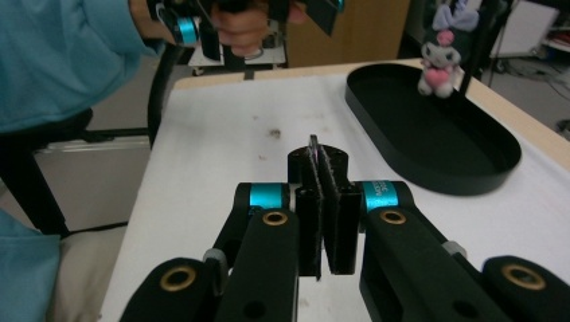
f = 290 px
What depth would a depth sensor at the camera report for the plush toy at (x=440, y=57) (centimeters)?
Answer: Around 38.5 centimeters
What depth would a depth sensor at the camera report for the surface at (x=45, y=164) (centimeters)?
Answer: Around 143.1 centimeters
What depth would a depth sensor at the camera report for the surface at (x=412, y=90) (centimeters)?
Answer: Around 50.0 centimeters
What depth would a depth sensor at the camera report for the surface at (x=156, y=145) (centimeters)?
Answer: Around 40.3 centimeters
